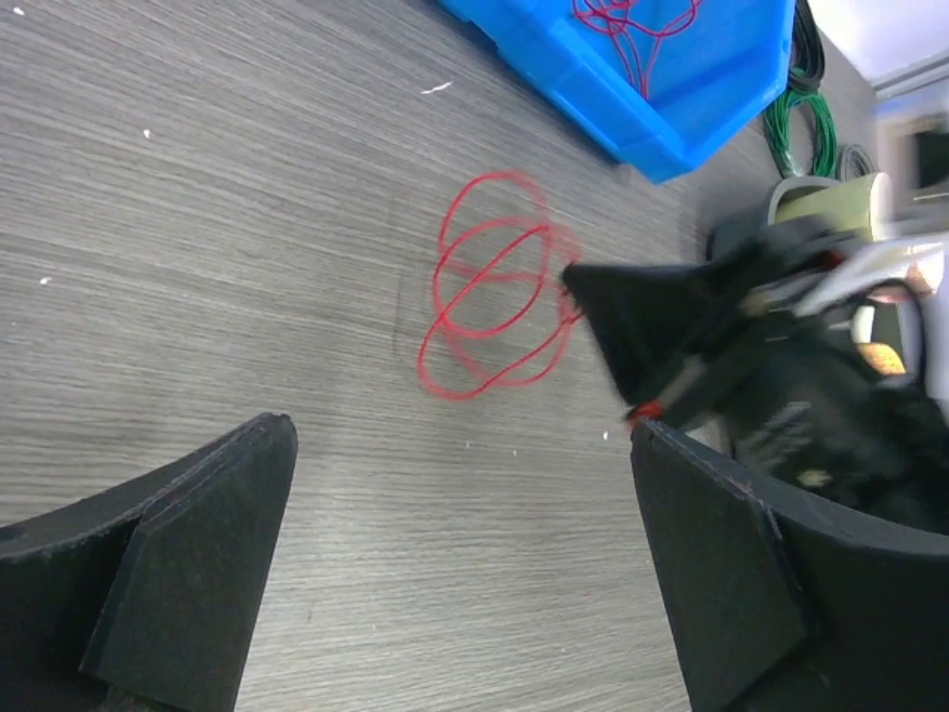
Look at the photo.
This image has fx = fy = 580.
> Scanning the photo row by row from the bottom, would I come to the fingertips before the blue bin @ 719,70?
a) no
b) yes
b
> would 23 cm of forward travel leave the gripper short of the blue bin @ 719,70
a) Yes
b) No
a
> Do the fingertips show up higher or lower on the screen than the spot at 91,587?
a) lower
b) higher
b
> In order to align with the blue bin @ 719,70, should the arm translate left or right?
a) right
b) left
a
